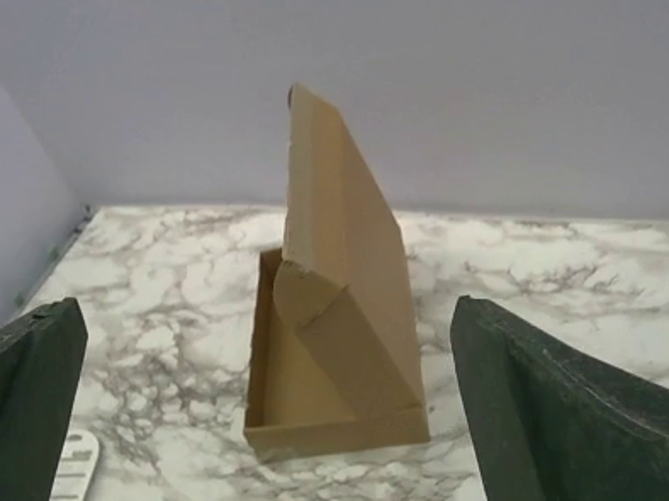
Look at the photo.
Prompt: Compute the depth of the point at x=484, y=374 in camera coordinates. I need it in mm. A rough figure will do. Just the number.
Response: 126

Prompt: which one is more distant the point at x=0, y=90 or the point at x=624, y=332
Response: point at x=0, y=90

Prompt: Quick one: depth of the point at x=590, y=48? I need it in mm. A rough figure will do. Just the number.
Response: 688

Prompt: At what distance from the camera does the point at x=629, y=308 appear? I need it in mm. A rough figure will do. Just the number.
Response: 735

Prompt: I'm checking: the point at x=354, y=0 further than 1000mm from the camera? Yes or no?
Response: No

Prompt: From where this photo was taken, how far away is the point at x=279, y=7? I need it in mm. A rough figure will do. Just the number.
Response: 760

Prompt: What is the Euclidean distance between the point at x=629, y=308 and the point at x=279, y=7? I need it in mm. A rough figure will do. Just the number.
Response: 512

